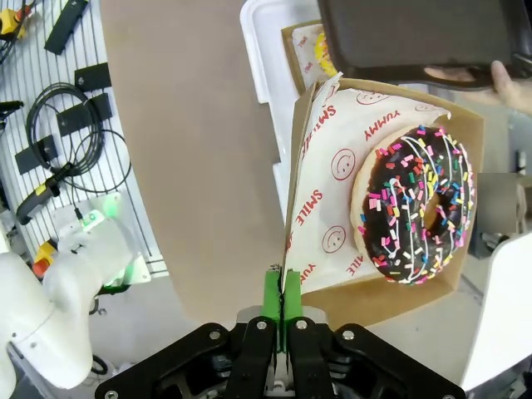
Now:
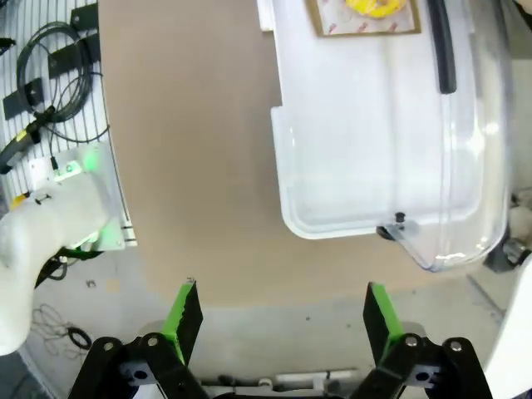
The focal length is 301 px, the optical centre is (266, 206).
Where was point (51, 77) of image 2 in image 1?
[62, 135]
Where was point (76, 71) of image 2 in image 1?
[87, 128]
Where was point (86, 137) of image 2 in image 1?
[105, 188]
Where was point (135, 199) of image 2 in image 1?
[166, 242]
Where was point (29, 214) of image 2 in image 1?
[72, 265]
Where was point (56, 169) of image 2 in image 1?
[80, 218]
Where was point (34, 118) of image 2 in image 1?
[51, 173]
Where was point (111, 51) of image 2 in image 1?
[130, 121]
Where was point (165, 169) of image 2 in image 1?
[189, 217]
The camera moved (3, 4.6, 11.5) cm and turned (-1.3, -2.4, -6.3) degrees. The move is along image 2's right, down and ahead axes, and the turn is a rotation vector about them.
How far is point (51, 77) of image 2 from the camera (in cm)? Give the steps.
In image 1: (62, 135)
Lens distortion: too large to triangulate
Estimated depth ~ 49.6 cm
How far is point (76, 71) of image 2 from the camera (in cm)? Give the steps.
In image 1: (87, 128)
Lens distortion: too large to triangulate
Estimated depth ~ 49.4 cm
